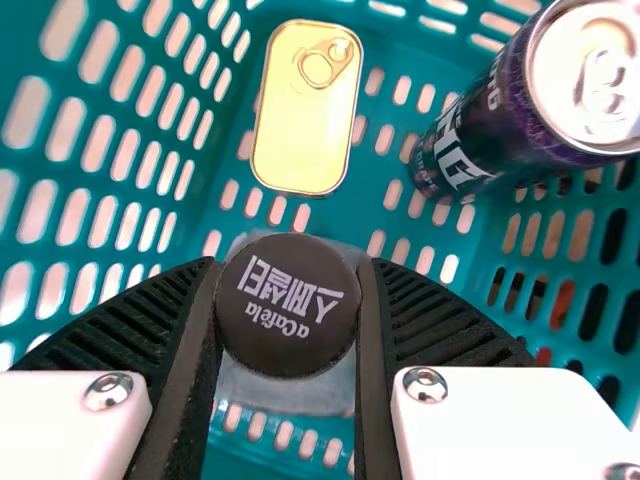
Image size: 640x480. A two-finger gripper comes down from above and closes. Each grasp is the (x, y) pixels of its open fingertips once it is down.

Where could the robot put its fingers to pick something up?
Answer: [[249, 114], [369, 128]]

